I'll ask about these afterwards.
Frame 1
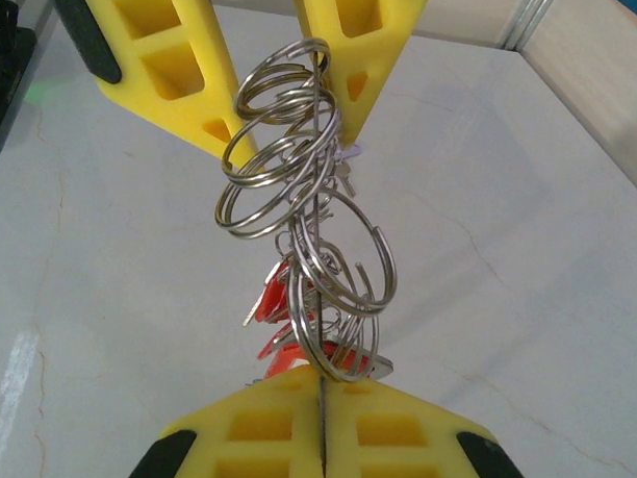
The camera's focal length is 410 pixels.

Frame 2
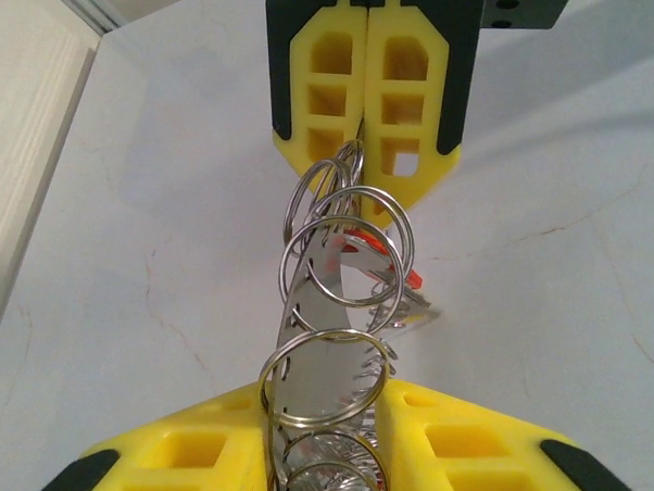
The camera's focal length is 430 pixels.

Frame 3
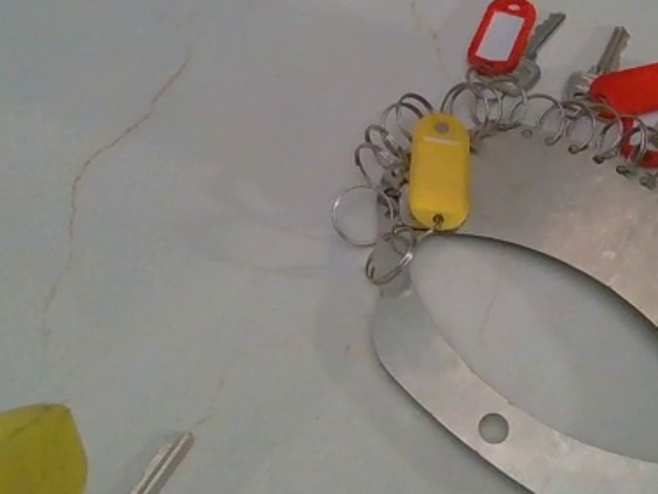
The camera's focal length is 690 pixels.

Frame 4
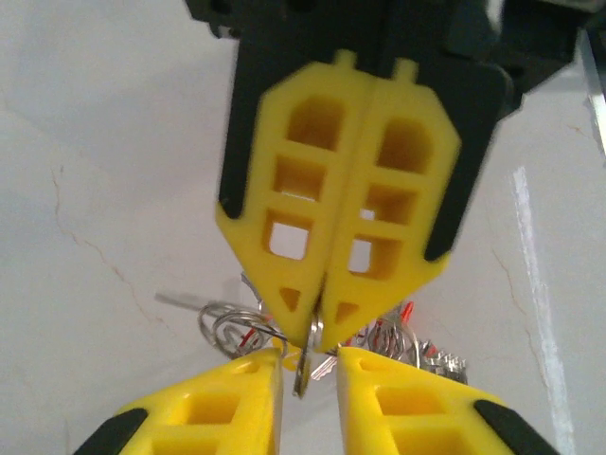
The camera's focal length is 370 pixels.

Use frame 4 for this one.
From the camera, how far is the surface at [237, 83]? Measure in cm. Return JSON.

{"value_cm": 7.1}

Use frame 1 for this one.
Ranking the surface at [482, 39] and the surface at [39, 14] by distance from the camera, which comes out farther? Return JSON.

{"value": "surface at [482, 39]"}

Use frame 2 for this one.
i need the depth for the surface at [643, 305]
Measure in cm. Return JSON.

{"value_cm": 24.5}

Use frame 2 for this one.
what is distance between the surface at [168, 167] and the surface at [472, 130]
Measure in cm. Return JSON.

{"value_cm": 32.2}

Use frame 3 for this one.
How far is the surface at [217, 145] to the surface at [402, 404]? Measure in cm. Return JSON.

{"value_cm": 12.6}

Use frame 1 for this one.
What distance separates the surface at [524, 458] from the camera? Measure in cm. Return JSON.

{"value_cm": 27.3}

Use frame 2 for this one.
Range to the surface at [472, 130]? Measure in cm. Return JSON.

{"value_cm": 33.4}

